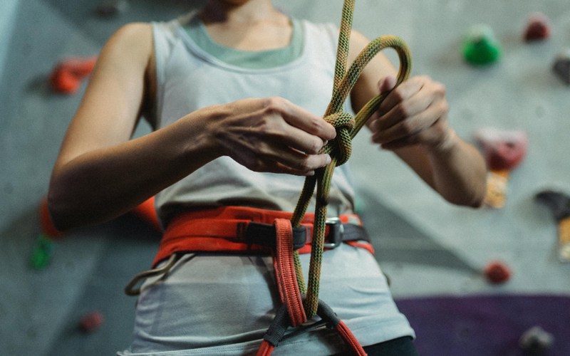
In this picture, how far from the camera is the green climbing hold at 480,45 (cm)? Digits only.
115.9

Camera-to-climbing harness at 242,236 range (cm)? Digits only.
57.2

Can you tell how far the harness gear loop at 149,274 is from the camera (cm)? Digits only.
58.2

